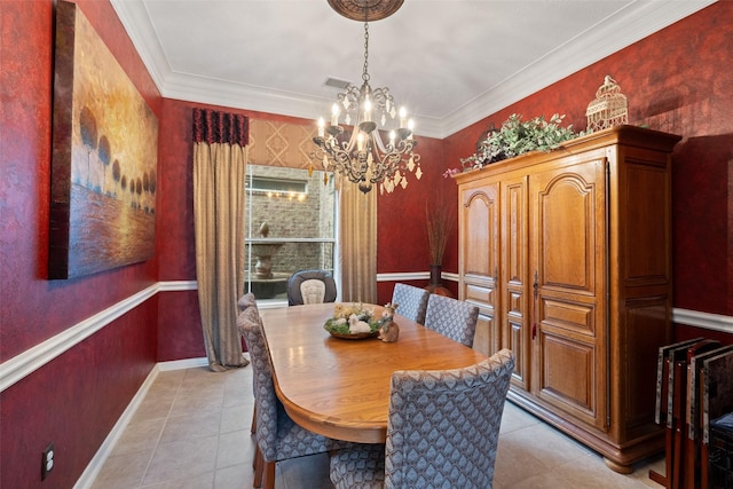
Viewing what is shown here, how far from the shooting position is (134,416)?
2566mm

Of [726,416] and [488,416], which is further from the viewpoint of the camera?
[726,416]

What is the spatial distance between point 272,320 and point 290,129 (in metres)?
2.31

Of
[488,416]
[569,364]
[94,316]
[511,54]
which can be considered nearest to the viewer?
[488,416]

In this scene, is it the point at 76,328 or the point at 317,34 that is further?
the point at 317,34

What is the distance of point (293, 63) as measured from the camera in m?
3.11

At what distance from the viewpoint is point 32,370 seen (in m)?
1.31

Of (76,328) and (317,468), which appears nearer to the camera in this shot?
(76,328)

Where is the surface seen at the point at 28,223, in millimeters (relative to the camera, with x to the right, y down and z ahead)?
(-1300, -79, 1304)

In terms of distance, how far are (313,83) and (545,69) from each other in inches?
86.7

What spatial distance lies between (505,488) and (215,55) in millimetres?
3842

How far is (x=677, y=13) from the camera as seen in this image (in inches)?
86.1

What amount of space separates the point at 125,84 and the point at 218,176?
1351 millimetres

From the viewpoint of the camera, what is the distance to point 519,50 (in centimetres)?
286

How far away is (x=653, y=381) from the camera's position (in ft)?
6.96

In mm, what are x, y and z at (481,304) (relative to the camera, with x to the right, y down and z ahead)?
(1053, 545, 3104)

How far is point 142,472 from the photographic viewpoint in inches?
77.2

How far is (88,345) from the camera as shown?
1844 mm

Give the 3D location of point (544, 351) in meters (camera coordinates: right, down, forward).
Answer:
(1.29, 0.77, 2.47)

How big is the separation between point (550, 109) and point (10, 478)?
4.07 metres

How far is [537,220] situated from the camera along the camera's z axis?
2547mm

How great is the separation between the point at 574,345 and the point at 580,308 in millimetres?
253

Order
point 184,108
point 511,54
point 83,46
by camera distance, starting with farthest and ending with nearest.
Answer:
point 184,108 → point 511,54 → point 83,46
